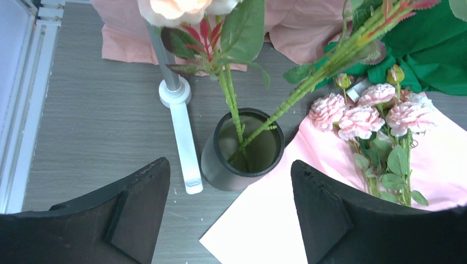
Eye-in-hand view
With respect to the fingers, the flower located at (x=360, y=122) is located on the right.
The left-right offset of the paper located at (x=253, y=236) with respect to the end effector is 1.5 inches to the right.
